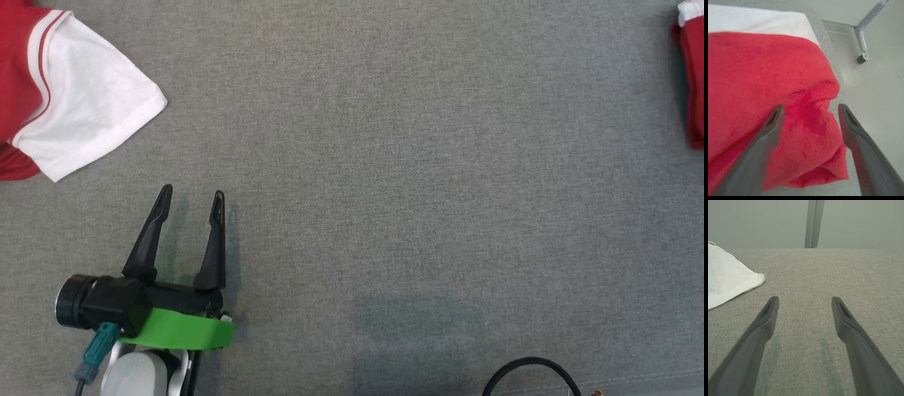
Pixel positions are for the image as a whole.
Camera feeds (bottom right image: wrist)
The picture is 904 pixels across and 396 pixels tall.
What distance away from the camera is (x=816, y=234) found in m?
0.573

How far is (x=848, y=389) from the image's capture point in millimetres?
106

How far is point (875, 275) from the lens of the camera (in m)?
0.227

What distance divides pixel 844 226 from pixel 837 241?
0.232 feet

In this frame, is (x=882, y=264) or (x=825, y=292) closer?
(x=825, y=292)

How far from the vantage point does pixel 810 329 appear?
0.454 feet

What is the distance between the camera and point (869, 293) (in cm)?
19.0

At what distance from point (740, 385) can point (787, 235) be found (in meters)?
0.567

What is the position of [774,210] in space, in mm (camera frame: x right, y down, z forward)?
(-114, -320, 466)

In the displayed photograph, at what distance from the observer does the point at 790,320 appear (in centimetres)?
14.3

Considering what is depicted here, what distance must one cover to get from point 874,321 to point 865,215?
60.7 centimetres

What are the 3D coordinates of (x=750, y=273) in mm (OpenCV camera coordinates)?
(-78, -35, 183)

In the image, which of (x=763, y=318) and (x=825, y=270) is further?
(x=825, y=270)

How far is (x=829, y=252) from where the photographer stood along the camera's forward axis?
279 millimetres

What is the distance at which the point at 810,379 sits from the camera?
10.7 centimetres

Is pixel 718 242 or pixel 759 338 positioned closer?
pixel 759 338

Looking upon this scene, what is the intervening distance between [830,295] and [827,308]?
0.024m
